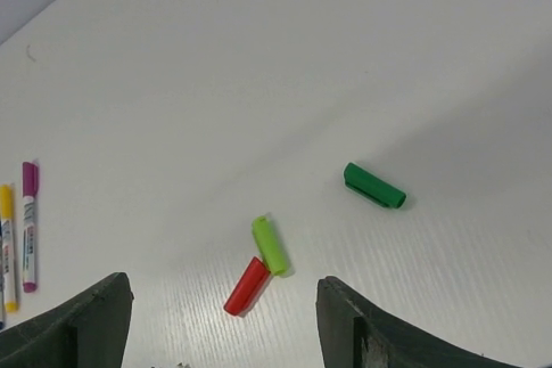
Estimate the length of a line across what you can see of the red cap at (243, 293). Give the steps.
True span ≈ 4.0 cm
Endpoints: (232, 313), (263, 263)
Span in pixels = sqrt((263 - 232)^2 + (313 - 263)^2) = 59 px
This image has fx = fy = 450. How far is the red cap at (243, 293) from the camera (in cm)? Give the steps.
Distance from the camera = focal length * true span / span in pixels = 450 * 4.0 / 59 = 30.5 cm
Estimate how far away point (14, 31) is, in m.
0.562
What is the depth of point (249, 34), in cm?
37.2
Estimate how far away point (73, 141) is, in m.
0.448
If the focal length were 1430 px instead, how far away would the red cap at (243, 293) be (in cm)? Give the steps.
Distance from the camera = focal length * true span / span in pixels = 1430 * 4.0 / 59 = 96.9 cm
